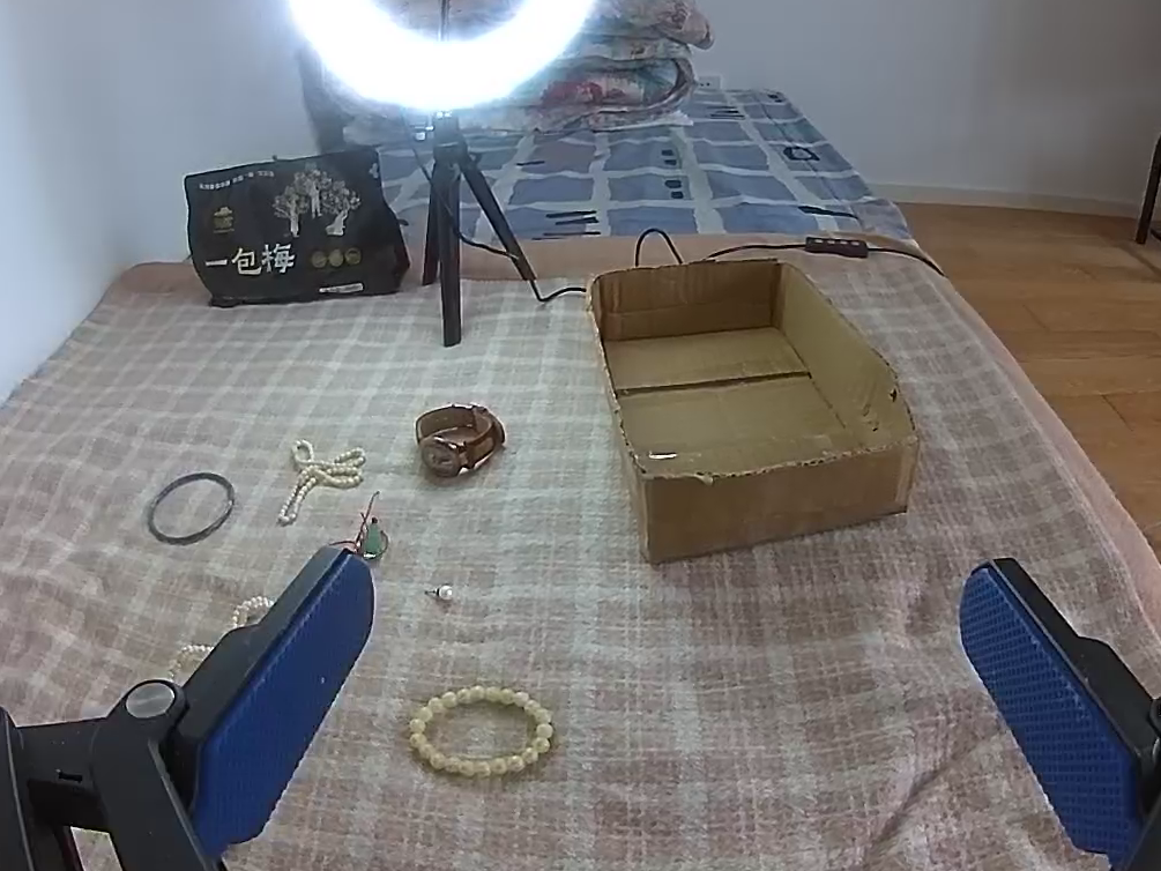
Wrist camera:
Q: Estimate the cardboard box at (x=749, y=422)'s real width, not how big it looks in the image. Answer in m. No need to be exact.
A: 0.19 meters.
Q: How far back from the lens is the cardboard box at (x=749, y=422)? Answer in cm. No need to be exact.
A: 50 centimeters.
